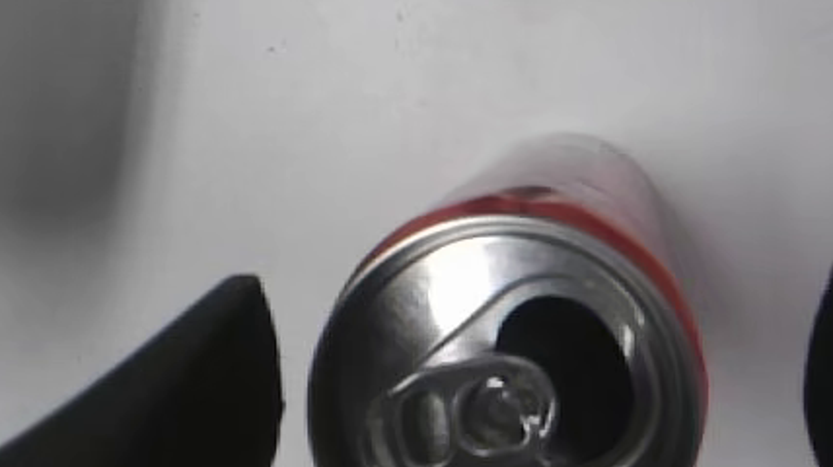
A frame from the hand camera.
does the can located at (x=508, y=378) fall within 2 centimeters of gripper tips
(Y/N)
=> Y
